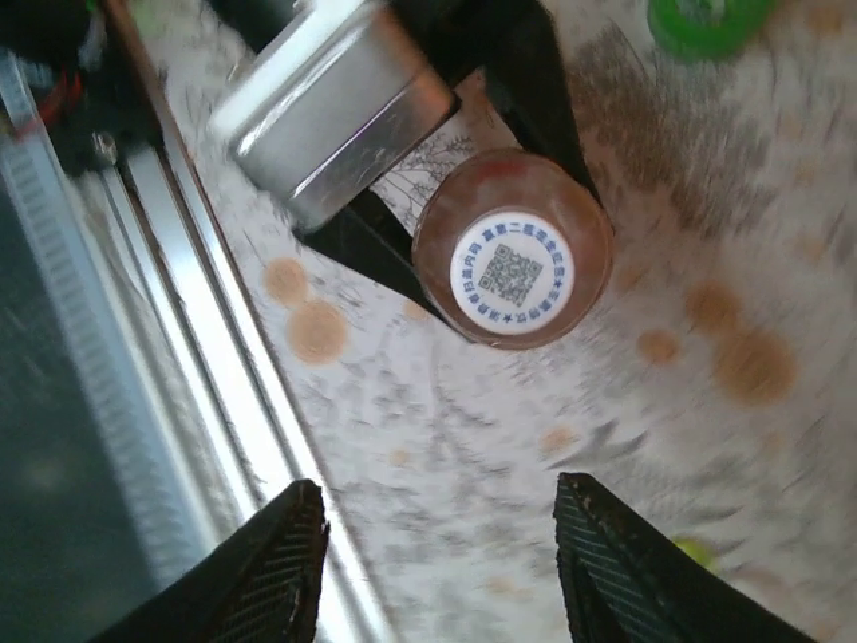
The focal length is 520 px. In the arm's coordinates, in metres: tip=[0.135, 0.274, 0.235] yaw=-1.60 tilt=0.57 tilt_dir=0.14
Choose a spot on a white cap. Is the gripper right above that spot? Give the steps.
White cap: at (513, 261)
Where the gripper would land: (479, 413)
Error right in the image ~ 0.016 m
Error up in the image ~ 0.048 m
Image right, in the arm's axes = (cos(yaw), sin(yaw)) = (cos(-1.60), sin(-1.60)) = (-0.029, -1.000)
Image up, in the arm's axes = (-sin(yaw), cos(yaw)) = (1.000, -0.029)
Move = error right * image right + error up * image up = 0.016 * (-0.029, -1.000) + 0.048 * (1.000, -0.029) = (0.048, -0.017) m
Target = tip + move = (0.135, 0.274) + (0.048, -0.017) = (0.183, 0.257) m
Length of the move = sqrt(0.048**2 + (-0.017)**2) = 0.051 m
Lined up (within 0.02 m)? 0.051 >= 0.02, so no
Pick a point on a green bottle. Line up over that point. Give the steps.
Green bottle: at (698, 30)
Where the gripper would land: (479, 413)
Error right in the image ~ 0.128 m
Error up in the image ~ 0.212 m
Image right, in the arm's axes = (cos(yaw), sin(yaw)) = (cos(-1.60), sin(-1.60)) = (-0.029, -1.000)
Image up, in the arm's axes = (-sin(yaw), cos(yaw)) = (1.000, -0.029)
Move = error right * image right + error up * image up = 0.128 * (-0.029, -1.000) + 0.212 * (1.000, -0.029) = (0.208, -0.134) m
Target = tip + move = (0.135, 0.274) + (0.208, -0.134) = (0.343, 0.140) m
Length of the move = sqrt(0.208**2 + (-0.134)**2) = 0.247 m
Lined up already (within 0.02 m)? 0.247 >= 0.02, so no
